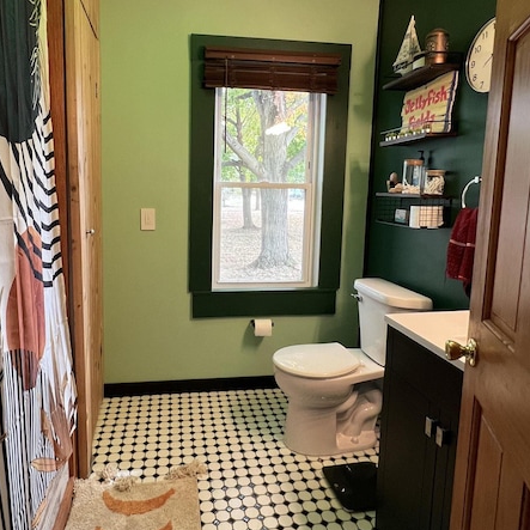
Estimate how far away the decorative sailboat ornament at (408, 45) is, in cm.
191.2
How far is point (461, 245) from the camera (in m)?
1.55
